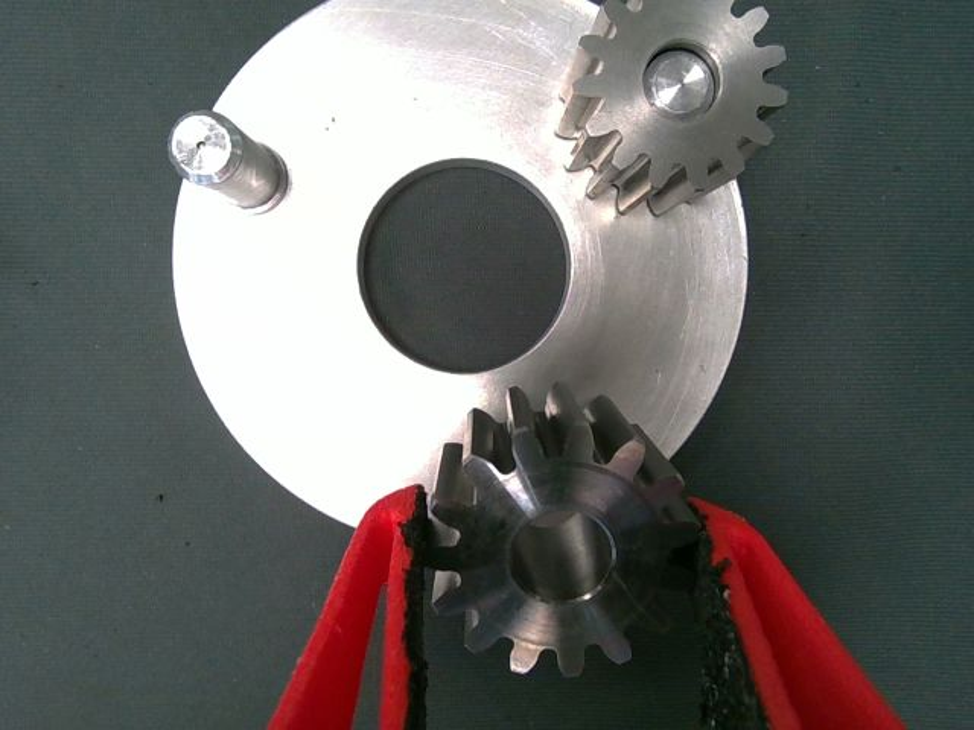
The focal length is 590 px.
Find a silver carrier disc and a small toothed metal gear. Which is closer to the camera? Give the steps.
Silver carrier disc: at (373, 92), depth ≈ 13.0 cm
Small toothed metal gear: at (667, 95), depth ≈ 10.8 cm
Compare the depths: 10.8 < 13.0
Closer to the camera: small toothed metal gear
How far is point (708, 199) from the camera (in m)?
0.134
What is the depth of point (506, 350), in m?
0.141
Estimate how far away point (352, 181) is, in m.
0.132
